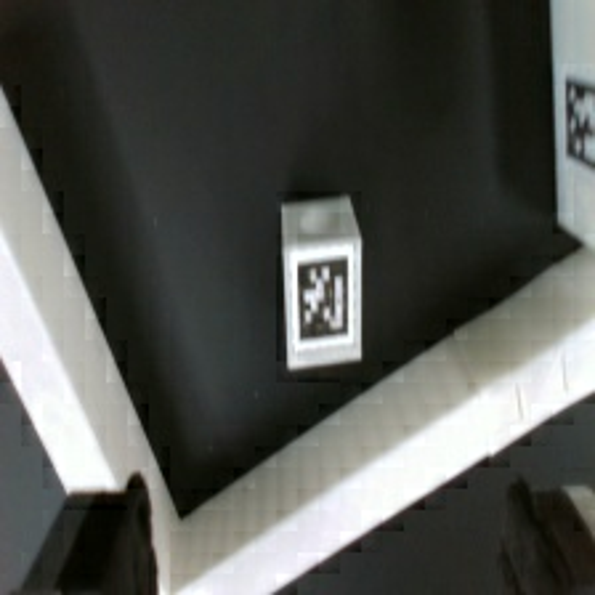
[request] Depth order question: does pixel column 11, row 421 come after pixel column 293, row 86 going away from the camera?
A) Yes B) No
[reply] A) Yes
[request] the depth at pixel column 70, row 171?
A) 27.0 cm B) 17.8 cm C) 41.1 cm
[reply] B) 17.8 cm
[request] Need depth of pixel column 253, row 166 from the camera.
A) 10.2 cm B) 18.2 cm
[reply] B) 18.2 cm
[request] Along the viewing direction, how far away is pixel column 529, row 240?
A) 10.3 cm B) 37.3 cm C) 19.6 cm D) 5.5 cm
[reply] C) 19.6 cm
